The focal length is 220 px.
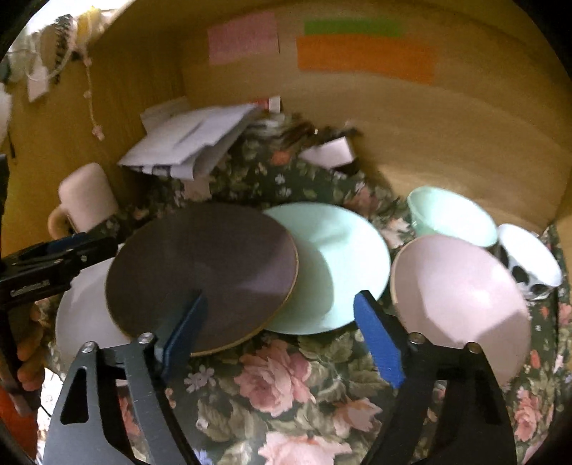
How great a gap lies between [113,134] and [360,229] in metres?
0.41

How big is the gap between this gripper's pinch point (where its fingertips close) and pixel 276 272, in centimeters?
7.1

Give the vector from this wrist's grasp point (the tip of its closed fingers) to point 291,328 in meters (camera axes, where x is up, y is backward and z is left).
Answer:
(-0.040, -0.045, -0.009)

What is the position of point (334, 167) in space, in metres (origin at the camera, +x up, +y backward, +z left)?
(0.094, -0.282, -0.075)

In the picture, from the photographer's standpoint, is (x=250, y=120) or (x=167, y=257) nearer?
(x=167, y=257)

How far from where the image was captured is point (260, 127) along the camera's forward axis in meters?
0.26

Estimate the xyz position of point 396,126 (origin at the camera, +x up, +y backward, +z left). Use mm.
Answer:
(163, -263, -172)

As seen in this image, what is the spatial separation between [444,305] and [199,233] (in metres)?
0.28

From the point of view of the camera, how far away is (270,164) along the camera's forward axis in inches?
10.15

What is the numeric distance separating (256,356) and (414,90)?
1.209ft

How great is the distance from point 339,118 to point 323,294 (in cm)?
26.2

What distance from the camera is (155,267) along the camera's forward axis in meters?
0.21

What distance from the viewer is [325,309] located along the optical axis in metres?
0.19

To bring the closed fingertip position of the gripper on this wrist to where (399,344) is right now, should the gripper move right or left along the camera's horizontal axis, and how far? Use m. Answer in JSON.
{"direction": "right", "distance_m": 0.043}

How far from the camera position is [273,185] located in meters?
0.27

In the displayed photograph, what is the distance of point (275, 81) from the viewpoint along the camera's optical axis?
30.0 centimetres

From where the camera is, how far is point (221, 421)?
0.12 m

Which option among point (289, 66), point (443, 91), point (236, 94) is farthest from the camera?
point (236, 94)

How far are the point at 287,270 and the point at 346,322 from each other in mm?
69

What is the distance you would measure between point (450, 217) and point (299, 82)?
317 mm

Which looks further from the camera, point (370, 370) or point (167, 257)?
point (167, 257)

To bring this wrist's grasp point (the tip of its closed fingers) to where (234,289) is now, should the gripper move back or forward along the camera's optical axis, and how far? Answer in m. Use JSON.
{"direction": "forward", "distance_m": 0.070}

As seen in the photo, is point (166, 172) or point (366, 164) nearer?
point (166, 172)

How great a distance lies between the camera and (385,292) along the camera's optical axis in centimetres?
20.0

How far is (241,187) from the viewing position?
282 millimetres

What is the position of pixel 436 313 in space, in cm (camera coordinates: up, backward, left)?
(-7.4, -16.6, -15.2)

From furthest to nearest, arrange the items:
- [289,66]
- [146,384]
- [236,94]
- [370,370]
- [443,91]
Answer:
[236,94], [289,66], [443,91], [370,370], [146,384]
